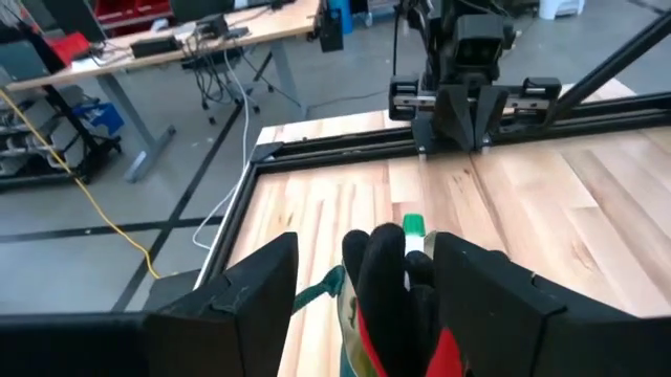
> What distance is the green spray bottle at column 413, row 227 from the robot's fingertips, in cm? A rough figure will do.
11 centimeters
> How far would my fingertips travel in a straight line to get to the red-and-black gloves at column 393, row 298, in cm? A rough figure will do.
5 centimeters
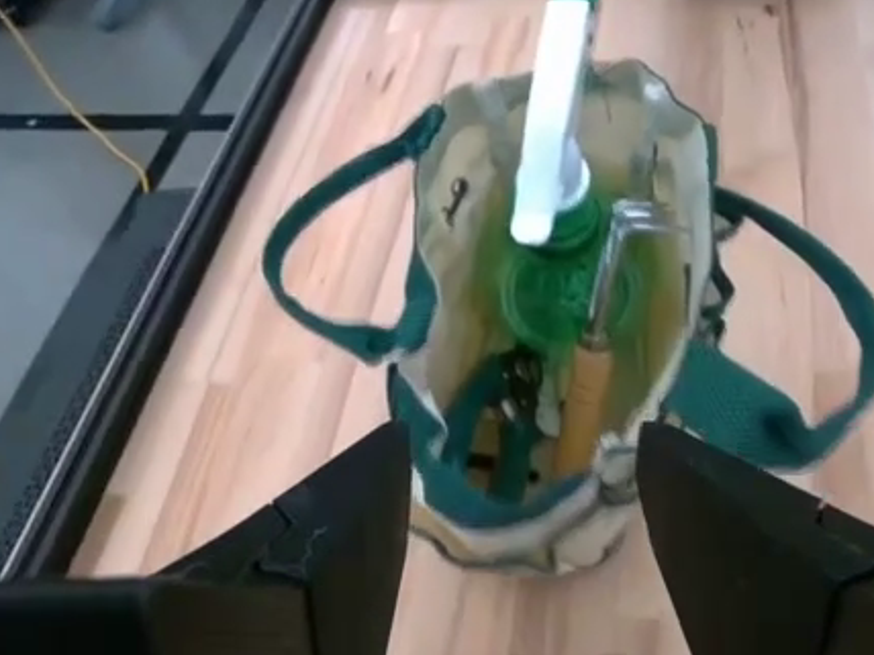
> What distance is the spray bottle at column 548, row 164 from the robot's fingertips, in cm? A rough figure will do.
13 centimeters
